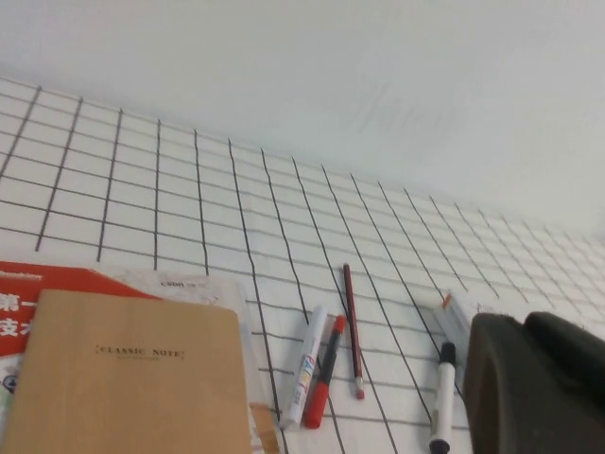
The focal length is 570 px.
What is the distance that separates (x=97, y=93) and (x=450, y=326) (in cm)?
50.2

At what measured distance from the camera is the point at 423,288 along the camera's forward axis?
0.66 m

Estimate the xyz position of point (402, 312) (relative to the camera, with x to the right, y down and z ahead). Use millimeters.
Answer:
(111, 82, 605)

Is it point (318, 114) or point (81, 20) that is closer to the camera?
point (81, 20)

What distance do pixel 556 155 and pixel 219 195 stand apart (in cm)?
56.0

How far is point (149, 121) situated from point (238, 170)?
0.13 metres

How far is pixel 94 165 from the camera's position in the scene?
1.974 ft

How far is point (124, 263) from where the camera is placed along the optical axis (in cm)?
49.8

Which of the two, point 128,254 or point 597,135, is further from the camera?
point 597,135

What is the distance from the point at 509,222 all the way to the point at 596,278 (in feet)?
0.50

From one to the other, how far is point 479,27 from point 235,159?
0.36 m

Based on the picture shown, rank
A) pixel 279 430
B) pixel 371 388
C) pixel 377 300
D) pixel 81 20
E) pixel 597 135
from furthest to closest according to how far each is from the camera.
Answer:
pixel 597 135 → pixel 81 20 → pixel 377 300 → pixel 371 388 → pixel 279 430

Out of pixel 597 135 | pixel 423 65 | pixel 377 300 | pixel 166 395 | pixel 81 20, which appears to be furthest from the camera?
pixel 597 135

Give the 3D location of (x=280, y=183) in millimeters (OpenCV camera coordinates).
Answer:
(-21, -66, 736)

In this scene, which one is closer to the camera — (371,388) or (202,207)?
(371,388)

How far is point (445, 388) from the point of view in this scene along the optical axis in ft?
1.67

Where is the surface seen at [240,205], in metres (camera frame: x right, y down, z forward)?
(-0.065, -0.034, 0.654)

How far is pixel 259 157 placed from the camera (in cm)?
77.3

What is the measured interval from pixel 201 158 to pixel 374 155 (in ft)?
0.89

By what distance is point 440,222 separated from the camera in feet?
2.74

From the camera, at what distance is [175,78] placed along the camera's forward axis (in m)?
0.72

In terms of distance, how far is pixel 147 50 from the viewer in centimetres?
69.2

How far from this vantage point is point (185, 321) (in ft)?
1.38
